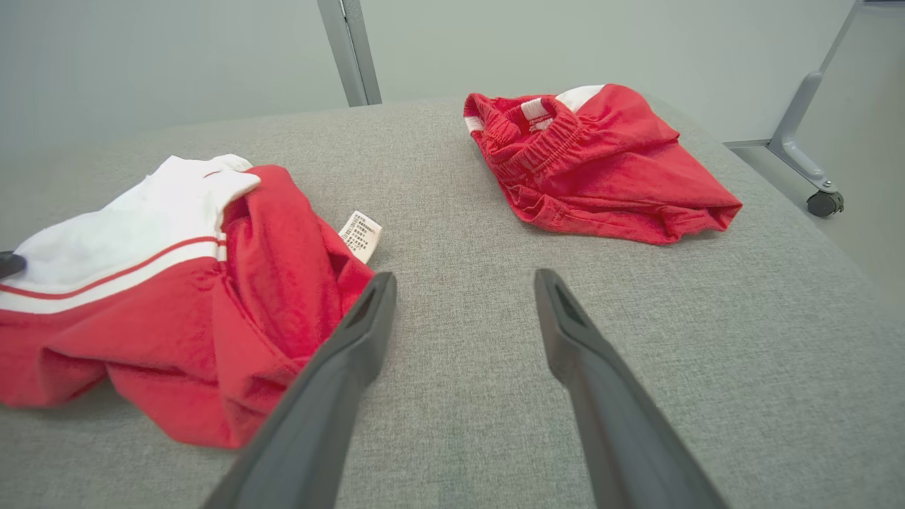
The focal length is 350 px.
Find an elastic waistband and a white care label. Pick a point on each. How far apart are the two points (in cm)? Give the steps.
Elastic waistband: at (553, 149), depth ≈ 20.1 cm
White care label: at (360, 236), depth ≈ 20.8 cm
Gap in the image plane ≈ 12.3 cm
Depth gap = 20.8 - 20.1 = 0.7 cm
Distance = sqrt(gap in the image plane^2 + depth gap^2) = sqrt(12.3^2 + 0.7^2) = 12.3 cm
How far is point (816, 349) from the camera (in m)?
0.166
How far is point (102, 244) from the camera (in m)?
0.179
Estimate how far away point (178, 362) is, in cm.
13.7
